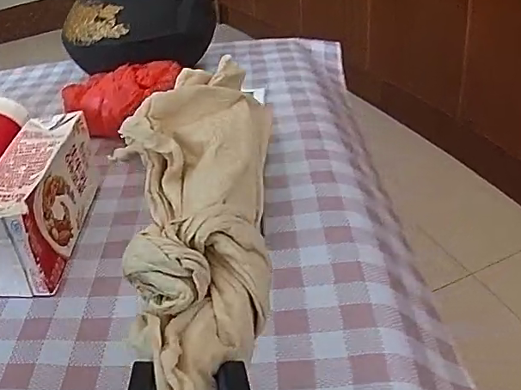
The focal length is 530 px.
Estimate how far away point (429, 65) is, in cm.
114.3
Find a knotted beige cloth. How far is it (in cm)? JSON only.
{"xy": [203, 233], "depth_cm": 14.3}
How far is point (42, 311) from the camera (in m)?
0.245
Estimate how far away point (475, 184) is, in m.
1.080
